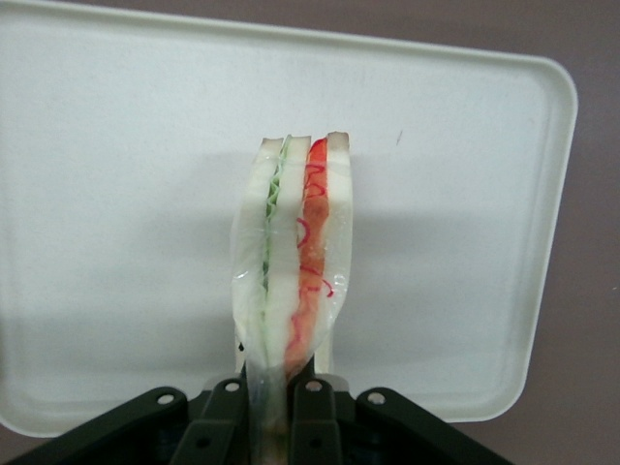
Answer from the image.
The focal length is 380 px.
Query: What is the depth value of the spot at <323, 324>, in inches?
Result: The camera is 5.2 inches from the spot at <323, 324>.
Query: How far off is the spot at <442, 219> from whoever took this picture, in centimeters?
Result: About 26.2 centimeters.
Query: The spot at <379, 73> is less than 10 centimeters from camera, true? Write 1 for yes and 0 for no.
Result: 0
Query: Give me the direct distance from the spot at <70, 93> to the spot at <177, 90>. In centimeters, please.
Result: Around 6.1 centimeters, point to point.
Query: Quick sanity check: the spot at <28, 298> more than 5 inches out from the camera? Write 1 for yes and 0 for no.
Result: 1
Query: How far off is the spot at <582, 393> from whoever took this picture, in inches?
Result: 12.2 inches from the camera.
